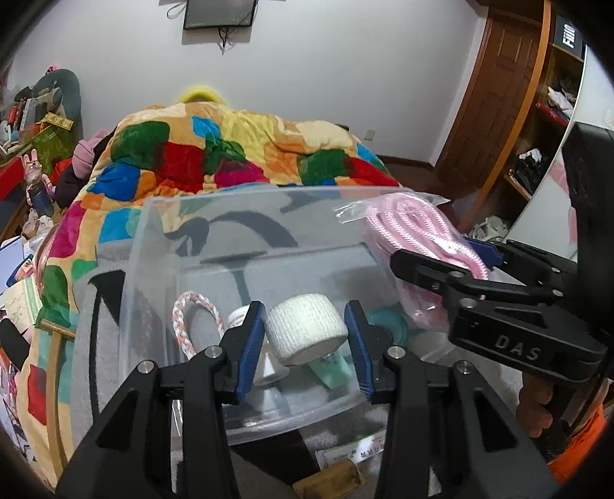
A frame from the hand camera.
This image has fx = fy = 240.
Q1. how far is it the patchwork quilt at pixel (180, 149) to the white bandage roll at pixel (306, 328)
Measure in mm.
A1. 564 millimetres

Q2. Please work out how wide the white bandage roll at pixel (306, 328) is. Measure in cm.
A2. 3.5 centimetres

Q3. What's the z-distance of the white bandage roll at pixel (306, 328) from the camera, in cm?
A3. 9.9 centimetres

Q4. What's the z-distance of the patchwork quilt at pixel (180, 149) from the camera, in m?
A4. 0.481 metres

